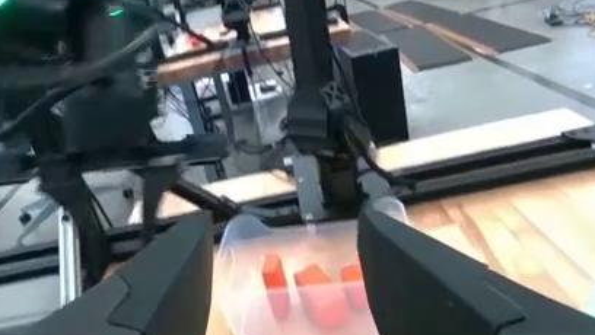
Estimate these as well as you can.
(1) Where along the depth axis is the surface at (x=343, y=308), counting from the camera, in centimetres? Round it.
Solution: 44 cm
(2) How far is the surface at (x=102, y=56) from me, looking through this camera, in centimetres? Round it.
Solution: 31 cm
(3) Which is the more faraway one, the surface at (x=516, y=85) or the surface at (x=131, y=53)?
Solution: the surface at (x=516, y=85)
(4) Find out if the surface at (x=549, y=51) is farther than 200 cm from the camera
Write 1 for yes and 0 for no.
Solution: 1
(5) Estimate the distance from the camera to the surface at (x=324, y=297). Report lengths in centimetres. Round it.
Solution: 43 cm
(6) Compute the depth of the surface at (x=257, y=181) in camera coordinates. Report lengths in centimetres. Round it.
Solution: 78 cm
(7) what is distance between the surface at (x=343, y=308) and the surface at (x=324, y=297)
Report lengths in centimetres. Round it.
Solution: 2 cm
